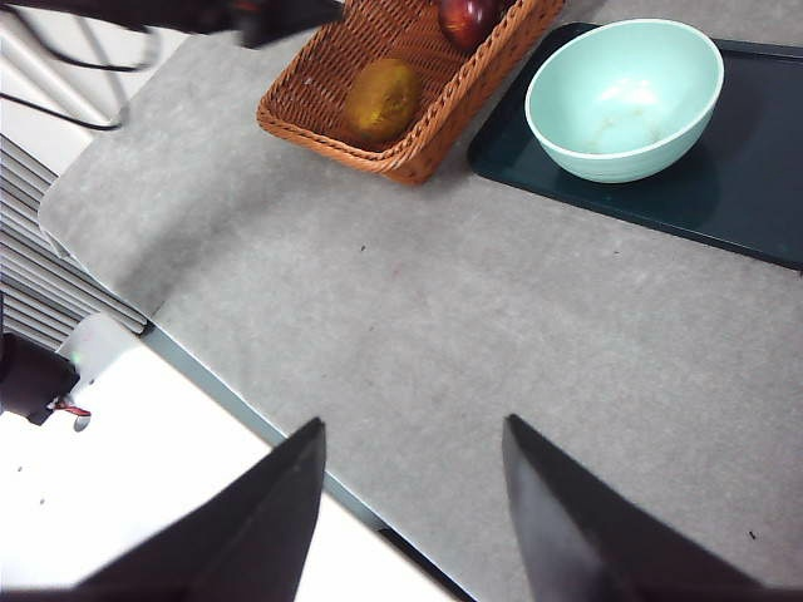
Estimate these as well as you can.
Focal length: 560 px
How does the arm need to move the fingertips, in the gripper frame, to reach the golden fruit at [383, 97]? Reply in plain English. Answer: Relative to the jaws and in their own frame, the golden fruit at [383, 97] is 0.023 metres to the left, 0.059 metres up and 0.385 metres forward.
